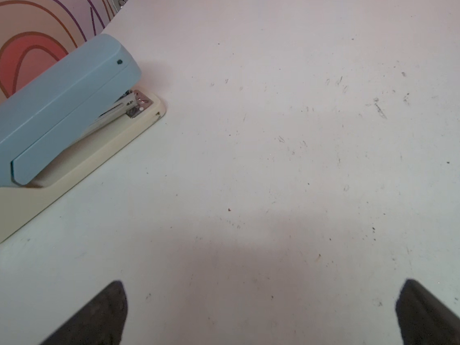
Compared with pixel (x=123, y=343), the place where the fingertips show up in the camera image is higher.
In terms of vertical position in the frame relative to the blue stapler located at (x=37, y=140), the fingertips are further down.
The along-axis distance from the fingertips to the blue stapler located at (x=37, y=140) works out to 90 mm.
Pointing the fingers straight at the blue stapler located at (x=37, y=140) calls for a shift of 137 mm left and 14 mm up.
